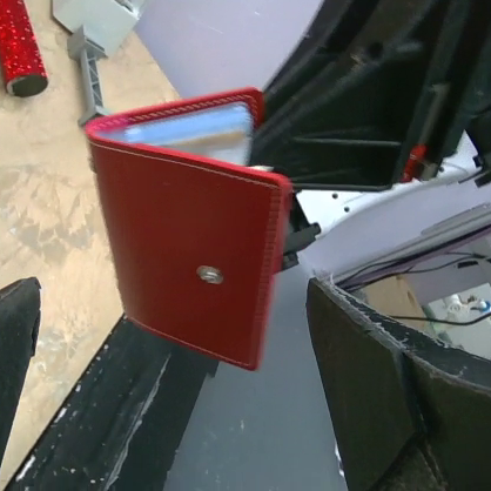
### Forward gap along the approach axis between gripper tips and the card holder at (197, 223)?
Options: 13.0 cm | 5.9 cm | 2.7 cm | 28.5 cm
2.7 cm

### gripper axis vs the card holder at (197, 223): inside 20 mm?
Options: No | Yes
Yes

